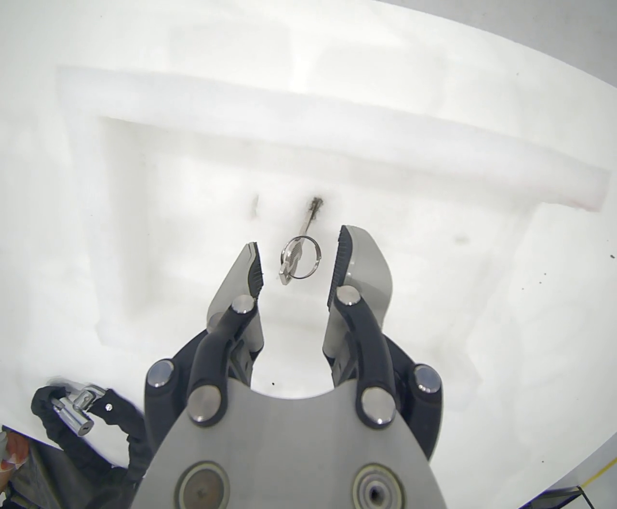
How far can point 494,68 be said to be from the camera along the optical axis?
0.356 feet

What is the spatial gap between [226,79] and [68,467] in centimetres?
78.0

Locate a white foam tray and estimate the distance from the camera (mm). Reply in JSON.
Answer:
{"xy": [126, 232], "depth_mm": 171}

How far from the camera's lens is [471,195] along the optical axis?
0.426ft

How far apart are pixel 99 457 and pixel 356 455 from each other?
0.51m

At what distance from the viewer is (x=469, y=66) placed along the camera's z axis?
11.0cm

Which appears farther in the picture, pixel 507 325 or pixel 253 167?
pixel 507 325

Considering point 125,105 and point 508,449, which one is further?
point 508,449

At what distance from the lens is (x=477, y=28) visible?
10.3 centimetres

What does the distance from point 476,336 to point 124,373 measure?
340mm

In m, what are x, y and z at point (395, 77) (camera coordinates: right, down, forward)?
(0.051, -0.090, 0.115)

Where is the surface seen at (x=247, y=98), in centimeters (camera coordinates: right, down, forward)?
(-2.8, -8.3, 12.5)

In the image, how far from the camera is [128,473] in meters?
0.30

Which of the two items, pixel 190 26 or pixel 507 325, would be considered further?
pixel 507 325

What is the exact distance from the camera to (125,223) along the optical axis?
0.553 feet

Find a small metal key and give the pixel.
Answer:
(291,258)

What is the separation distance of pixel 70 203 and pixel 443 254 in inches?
10.62

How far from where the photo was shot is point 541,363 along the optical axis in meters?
0.19

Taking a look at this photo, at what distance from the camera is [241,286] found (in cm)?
9.7
